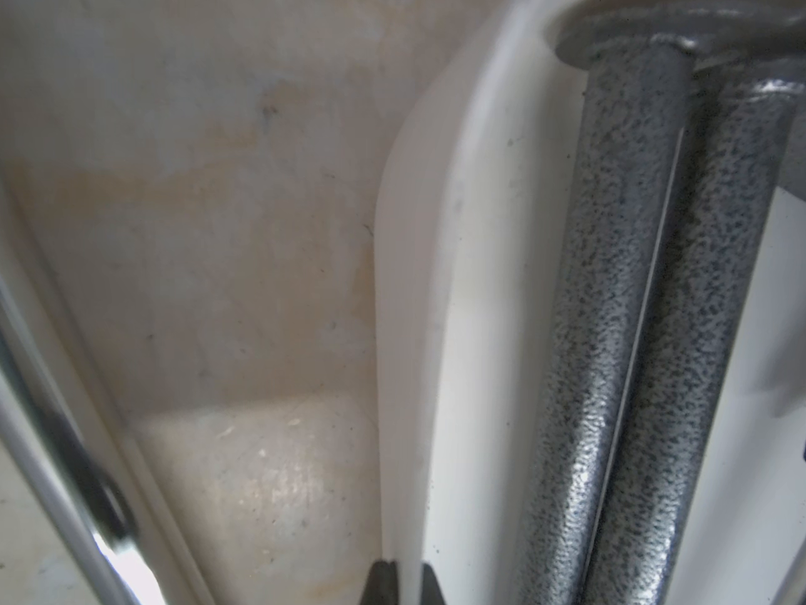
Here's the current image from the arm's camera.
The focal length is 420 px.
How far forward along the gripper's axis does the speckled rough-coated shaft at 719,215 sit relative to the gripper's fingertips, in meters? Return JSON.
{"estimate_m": 0.031}

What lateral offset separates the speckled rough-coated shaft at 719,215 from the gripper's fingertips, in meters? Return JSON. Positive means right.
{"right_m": 0.075}

